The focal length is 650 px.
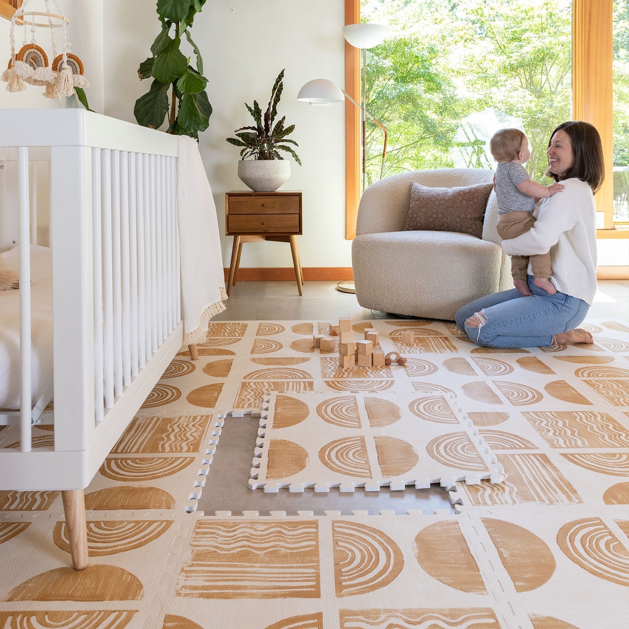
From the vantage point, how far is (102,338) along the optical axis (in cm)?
120

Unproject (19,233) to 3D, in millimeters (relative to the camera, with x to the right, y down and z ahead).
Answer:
(-481, -132, 1057)

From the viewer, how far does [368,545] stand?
47.1 inches

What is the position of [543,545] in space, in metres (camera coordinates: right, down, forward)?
(0.42, 0.43, 1.19)

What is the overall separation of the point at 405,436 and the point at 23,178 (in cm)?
109

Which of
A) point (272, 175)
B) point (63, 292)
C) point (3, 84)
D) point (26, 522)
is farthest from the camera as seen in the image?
point (272, 175)

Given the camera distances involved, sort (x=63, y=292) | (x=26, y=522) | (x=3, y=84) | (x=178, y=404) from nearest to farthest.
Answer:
(x=63, y=292), (x=26, y=522), (x=178, y=404), (x=3, y=84)

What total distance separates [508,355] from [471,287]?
520mm

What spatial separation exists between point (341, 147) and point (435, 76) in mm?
778

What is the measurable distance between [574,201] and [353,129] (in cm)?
208

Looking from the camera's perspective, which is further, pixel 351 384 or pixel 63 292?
pixel 351 384

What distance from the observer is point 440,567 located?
1126 millimetres

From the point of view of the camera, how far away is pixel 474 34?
422cm

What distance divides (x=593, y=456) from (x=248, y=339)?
1.52 m

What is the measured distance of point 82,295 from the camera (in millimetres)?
1062

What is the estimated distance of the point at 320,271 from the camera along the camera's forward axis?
438 cm

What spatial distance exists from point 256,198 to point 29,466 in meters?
2.87

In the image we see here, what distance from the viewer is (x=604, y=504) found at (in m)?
1.34

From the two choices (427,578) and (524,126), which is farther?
(524,126)

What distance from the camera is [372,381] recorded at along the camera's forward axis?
2162 millimetres

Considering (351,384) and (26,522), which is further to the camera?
(351,384)

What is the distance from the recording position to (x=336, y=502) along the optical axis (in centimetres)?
137

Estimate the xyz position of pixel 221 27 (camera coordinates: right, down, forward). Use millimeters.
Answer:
(-586, -1818, 4102)
